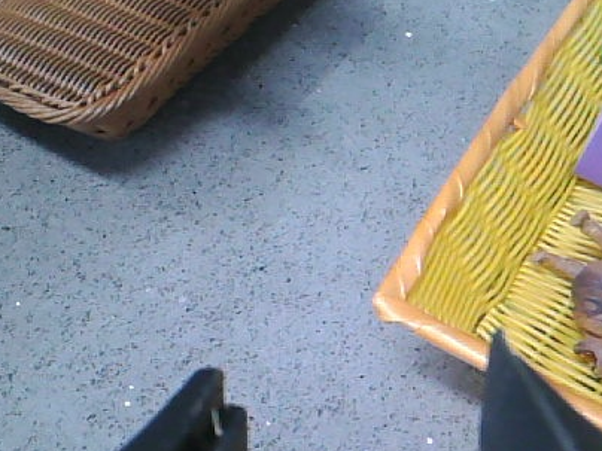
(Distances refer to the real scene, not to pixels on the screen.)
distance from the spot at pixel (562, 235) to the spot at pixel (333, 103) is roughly 179mm
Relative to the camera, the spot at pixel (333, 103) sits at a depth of 494mm.
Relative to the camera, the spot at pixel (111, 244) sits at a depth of 440mm.
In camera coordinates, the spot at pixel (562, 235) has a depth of 398mm.
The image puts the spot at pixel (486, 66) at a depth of 503mm.
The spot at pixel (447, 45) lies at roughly 519mm from the camera.
